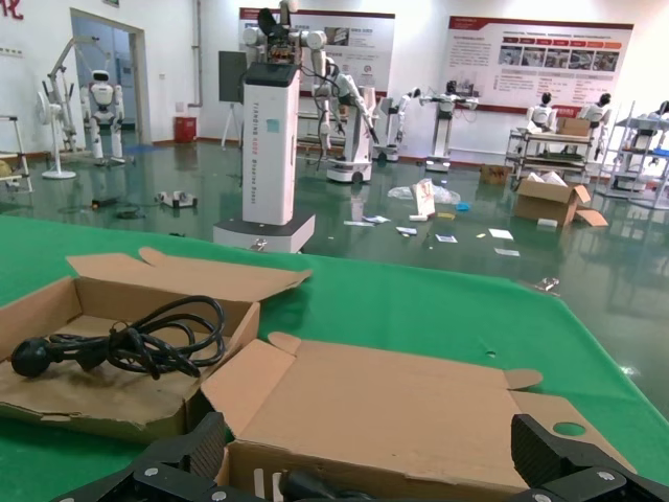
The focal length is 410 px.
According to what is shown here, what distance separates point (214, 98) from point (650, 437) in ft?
24.28

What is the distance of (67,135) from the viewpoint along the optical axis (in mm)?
5141

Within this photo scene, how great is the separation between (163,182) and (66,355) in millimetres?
4885

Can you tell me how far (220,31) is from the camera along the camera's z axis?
6.51m

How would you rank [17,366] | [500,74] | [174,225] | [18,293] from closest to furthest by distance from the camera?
[17,366], [18,293], [174,225], [500,74]

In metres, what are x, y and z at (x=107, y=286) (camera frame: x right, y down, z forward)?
(-0.289, 0.041, 0.512)

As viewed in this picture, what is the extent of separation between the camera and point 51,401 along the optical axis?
377 millimetres

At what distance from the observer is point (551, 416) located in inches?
14.61

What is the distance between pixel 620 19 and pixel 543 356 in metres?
7.08

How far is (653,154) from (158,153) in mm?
6913

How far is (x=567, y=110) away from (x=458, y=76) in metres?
1.67

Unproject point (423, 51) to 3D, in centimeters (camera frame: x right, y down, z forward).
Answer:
(131.3, -303.8, 613.7)

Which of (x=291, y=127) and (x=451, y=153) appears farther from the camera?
(x=451, y=153)

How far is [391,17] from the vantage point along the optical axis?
238.95 inches

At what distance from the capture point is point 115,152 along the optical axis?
223.16 inches

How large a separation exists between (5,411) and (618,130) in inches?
275.41

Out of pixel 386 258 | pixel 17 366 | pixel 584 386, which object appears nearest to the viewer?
pixel 17 366

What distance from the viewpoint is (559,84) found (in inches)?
233.10

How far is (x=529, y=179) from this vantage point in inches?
176.78

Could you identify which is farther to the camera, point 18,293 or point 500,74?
point 500,74

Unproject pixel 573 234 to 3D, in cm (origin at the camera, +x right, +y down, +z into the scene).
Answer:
(240.5, -18.8, 413.4)

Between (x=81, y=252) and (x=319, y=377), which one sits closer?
(x=319, y=377)

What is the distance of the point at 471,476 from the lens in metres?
0.28
